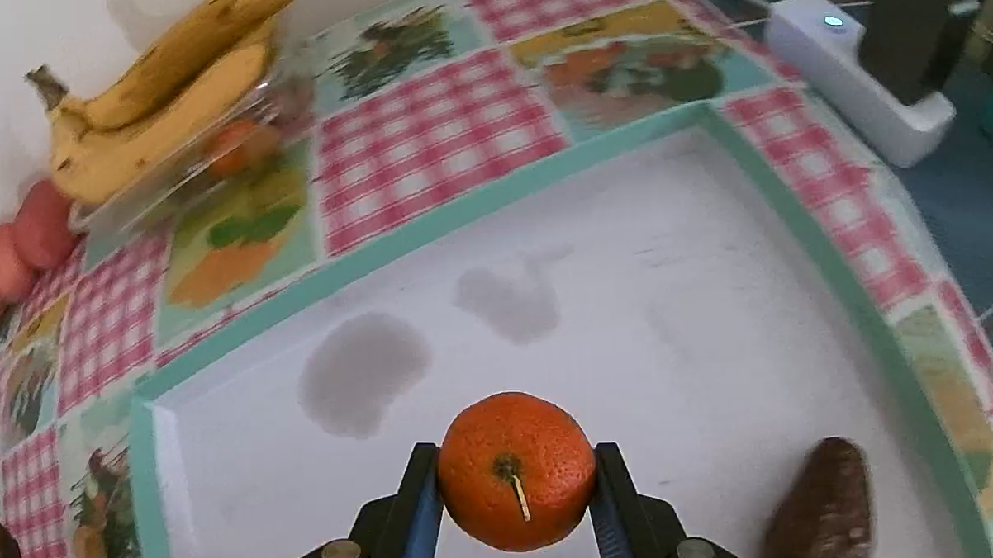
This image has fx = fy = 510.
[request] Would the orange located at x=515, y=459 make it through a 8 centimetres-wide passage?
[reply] yes
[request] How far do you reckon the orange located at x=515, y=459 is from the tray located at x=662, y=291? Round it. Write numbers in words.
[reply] ten centimetres
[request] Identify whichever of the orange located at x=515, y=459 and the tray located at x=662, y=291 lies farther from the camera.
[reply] the tray
